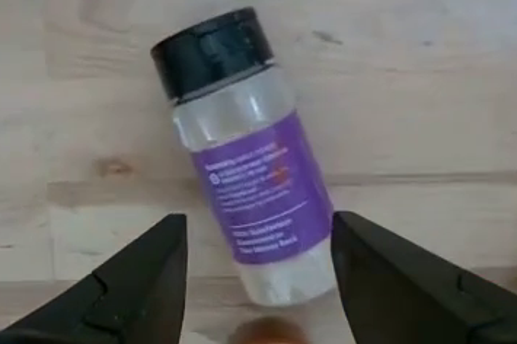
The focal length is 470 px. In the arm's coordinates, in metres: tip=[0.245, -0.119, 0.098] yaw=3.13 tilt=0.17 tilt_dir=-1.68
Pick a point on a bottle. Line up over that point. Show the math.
Bottle: pixel (242, 134)
Going straight down, the gripper lands at: (237, 164)
Error right in the picture ≈ 0.002 m
Error up in the picture ≈ 0.011 m
Picture right, in the arm's axes = (cos(yaw), sin(yaw)) = (cos(3.13), sin(3.13)) = (-1.000, 0.012)
Picture up, in the arm's axes = (-sin(yaw), cos(yaw)) = (-0.012, -1.000)
Move = error right × picture right + error up × picture up = 0.002 × (-1.000, 0.012) + 0.011 × (-0.012, -1.000) = (-0.002, -0.011) m
Target = tip + move = (0.245, -0.119) + (-0.002, -0.011) = (0.243, -0.130) m
Length of the move = √((-0.002)² + (-0.011)²) = 0.011 m
Lined up already (within 0.02 m)? 0.011 < 0.02, so yes
